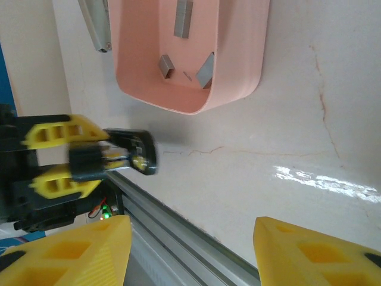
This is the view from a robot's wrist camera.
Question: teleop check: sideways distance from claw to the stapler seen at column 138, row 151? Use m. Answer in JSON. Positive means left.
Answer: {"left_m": 0.043}

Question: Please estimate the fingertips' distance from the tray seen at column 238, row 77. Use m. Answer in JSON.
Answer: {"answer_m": 0.075}

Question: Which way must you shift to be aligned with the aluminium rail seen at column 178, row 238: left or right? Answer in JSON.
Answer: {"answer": "left"}

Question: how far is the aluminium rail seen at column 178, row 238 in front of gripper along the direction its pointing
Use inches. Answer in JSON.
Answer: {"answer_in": 4.8}

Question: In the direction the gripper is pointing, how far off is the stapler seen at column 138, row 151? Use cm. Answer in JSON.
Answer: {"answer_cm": 9.3}

